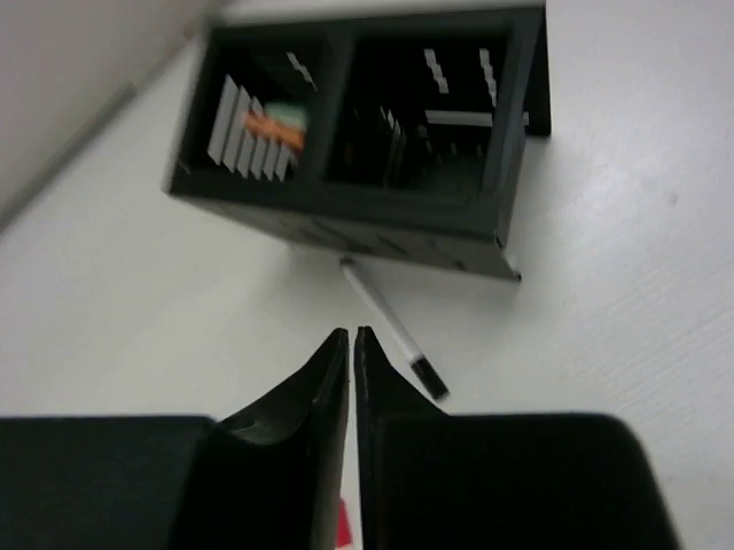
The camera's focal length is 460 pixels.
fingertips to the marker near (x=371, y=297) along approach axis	13 centimetres
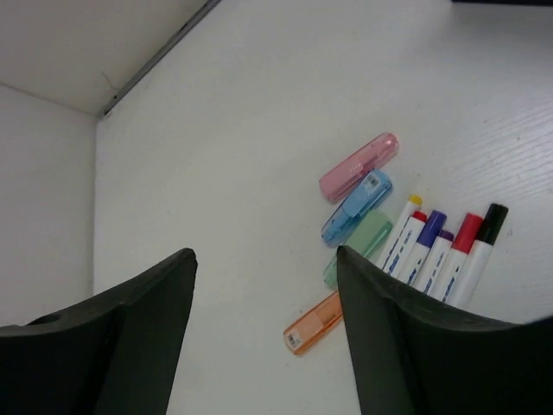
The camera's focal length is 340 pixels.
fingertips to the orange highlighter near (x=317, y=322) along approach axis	4 centimetres
